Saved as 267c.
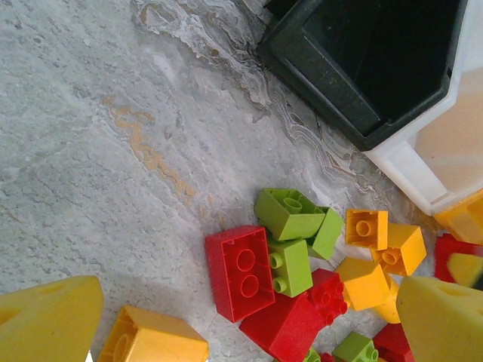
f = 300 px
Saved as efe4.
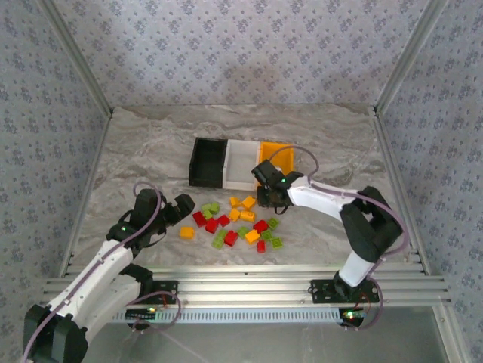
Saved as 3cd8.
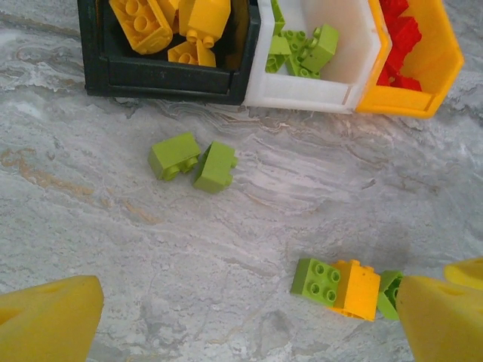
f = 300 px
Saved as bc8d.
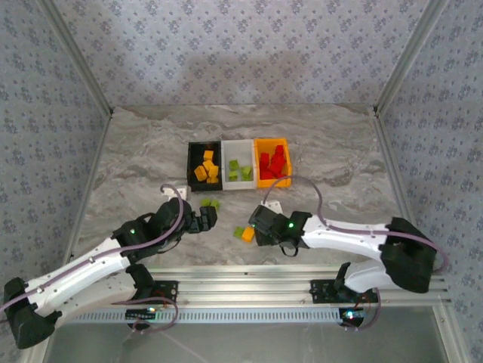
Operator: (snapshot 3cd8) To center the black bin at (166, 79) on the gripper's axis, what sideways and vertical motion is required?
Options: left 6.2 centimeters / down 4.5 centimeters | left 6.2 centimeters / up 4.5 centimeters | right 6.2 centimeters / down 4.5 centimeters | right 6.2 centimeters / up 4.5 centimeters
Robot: left 6.2 centimeters / up 4.5 centimeters
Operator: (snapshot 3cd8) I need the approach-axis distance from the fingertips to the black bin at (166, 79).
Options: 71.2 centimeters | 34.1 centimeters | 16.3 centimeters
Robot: 16.3 centimeters
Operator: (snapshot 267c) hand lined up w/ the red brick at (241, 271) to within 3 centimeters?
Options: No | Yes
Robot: No
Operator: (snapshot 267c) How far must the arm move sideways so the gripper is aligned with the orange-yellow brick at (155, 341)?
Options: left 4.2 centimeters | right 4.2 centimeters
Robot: left 4.2 centimeters
